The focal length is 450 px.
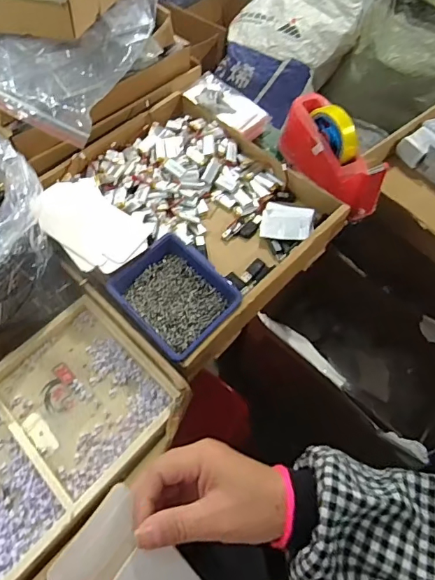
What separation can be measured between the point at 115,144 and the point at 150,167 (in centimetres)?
9.8

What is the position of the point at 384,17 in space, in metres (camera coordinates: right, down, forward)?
(0.515, -0.835, 1.302)

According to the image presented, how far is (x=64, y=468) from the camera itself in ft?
1.816

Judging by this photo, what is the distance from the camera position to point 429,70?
1.273 m

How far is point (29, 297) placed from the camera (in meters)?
0.557

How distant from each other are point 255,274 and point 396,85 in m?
1.023

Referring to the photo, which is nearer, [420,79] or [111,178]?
[111,178]

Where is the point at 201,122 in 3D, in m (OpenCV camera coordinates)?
(-0.029, -0.298, 0.764)

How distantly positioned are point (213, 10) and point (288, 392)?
1.474 metres

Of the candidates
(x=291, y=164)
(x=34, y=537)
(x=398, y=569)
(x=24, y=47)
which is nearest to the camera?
(x=398, y=569)

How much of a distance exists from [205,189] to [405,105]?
96.8 centimetres

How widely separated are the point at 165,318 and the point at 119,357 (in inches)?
3.05

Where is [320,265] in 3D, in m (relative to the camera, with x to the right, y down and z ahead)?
(0.273, -0.078, 1.259)

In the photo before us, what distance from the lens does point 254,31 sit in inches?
53.38

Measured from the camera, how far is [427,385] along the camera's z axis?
3.588ft

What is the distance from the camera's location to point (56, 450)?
0.561m

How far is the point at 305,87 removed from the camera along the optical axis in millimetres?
1397

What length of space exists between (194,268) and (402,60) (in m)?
1.067

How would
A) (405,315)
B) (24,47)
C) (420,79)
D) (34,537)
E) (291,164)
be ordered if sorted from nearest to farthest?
(34,537) → (24,47) → (291,164) → (405,315) → (420,79)

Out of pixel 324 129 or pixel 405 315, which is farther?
pixel 405 315

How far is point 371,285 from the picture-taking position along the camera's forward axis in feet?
3.824

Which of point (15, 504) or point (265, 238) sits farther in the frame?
point (265, 238)

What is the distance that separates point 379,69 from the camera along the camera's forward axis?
132.6 cm
